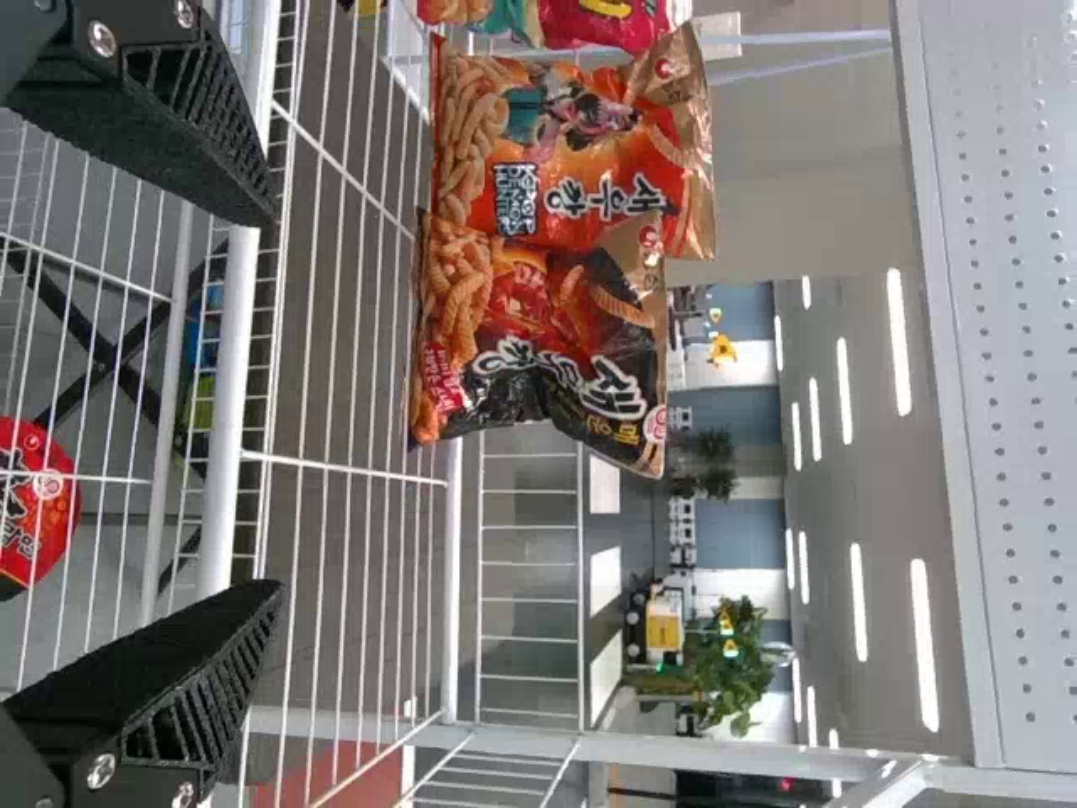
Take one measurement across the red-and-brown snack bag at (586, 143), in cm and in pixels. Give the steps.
True size ≈ 19.6 cm
Edge pixels: (437, 146), (711, 142)
Apparent size = √((711 − 437)² + (146 − 142)²) = 274 px
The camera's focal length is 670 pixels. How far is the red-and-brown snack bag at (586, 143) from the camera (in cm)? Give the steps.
Distance from the camera = focal length × true size ÷ apparent size = 670 × 19.6 ÷ 274 = 47.9 cm
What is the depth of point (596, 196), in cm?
48.0
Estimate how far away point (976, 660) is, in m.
0.407
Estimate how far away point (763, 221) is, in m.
1.772
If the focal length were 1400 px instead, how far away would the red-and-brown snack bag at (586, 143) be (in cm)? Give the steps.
Distance from the camera = focal length × true size ÷ apparent size = 1400 × 19.6 ÷ 274 = 100.1 cm
